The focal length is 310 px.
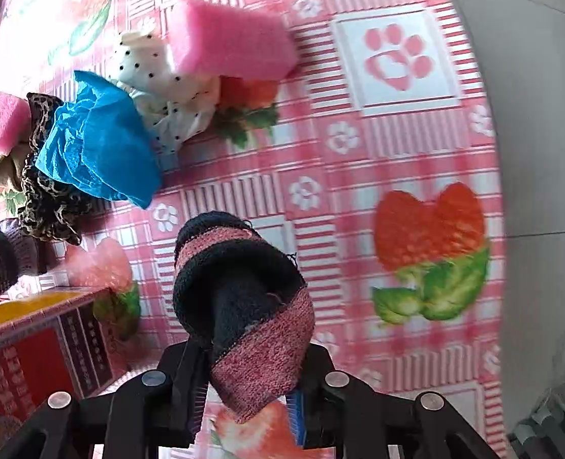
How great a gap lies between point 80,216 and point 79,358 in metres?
0.10

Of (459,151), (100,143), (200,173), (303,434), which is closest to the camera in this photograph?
(303,434)

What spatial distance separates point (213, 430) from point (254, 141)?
216 millimetres

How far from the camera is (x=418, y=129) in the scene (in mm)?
171

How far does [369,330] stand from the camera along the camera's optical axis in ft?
0.62

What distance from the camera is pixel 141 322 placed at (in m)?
0.21

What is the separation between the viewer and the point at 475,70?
152mm

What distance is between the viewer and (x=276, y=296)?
0.09 m

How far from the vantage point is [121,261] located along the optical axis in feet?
0.70

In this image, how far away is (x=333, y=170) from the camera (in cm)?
18.4

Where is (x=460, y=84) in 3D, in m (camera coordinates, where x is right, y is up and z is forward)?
(0.114, 0.091, 0.159)

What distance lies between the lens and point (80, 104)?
13.9cm

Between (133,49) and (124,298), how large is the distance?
0.18m

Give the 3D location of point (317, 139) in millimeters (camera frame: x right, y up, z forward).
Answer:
(22, 54, 183)

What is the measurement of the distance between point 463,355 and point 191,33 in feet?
0.82

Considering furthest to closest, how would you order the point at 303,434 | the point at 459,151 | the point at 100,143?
1. the point at 459,151
2. the point at 100,143
3. the point at 303,434

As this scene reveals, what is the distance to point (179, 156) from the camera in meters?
0.20

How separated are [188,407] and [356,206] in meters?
0.15

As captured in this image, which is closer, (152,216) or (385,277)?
(385,277)

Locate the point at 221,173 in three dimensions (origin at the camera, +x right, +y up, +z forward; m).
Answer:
(-0.038, 0.036, 0.194)

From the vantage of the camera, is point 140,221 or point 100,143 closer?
point 100,143

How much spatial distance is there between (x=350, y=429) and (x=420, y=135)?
0.544ft

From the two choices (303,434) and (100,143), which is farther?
(100,143)
